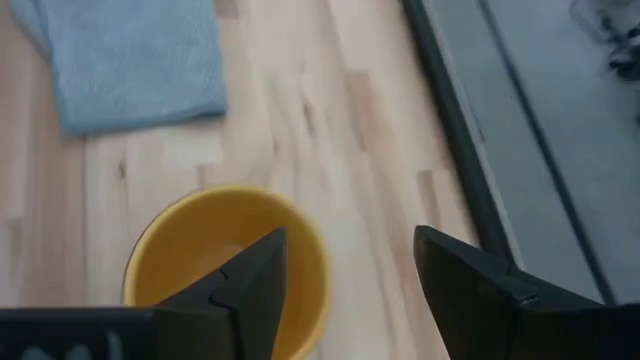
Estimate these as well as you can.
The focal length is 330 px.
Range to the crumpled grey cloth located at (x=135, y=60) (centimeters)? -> Approx. 25.2 cm
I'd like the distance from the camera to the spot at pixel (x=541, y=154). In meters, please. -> Approx. 1.661 m
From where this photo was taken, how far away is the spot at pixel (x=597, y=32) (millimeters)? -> Approx. 2259 mm
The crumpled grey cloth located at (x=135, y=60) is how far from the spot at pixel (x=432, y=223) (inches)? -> Approx. 11.3 in
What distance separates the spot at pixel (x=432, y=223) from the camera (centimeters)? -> Approx. 30.4 cm
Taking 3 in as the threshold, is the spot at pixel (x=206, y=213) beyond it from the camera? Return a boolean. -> True
